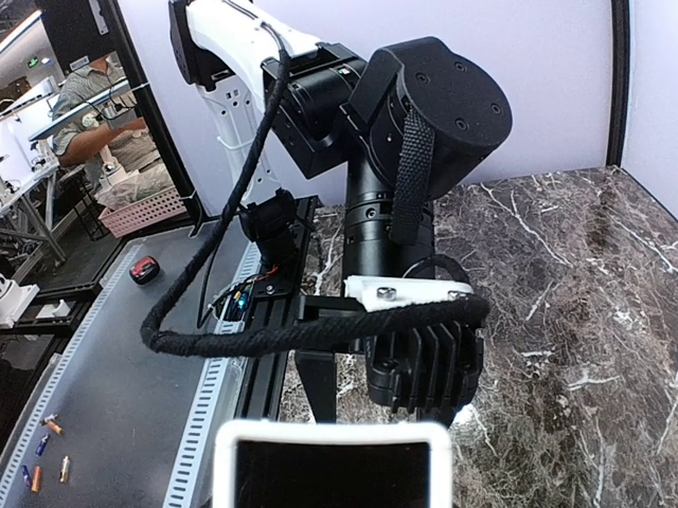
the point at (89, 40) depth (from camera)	65.3 centimeters
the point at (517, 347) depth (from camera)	39.2 centimeters
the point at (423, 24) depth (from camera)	55.6 centimeters
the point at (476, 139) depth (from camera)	13.7 centimeters
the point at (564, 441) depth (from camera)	28.5 centimeters
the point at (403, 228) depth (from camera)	18.1 centimeters
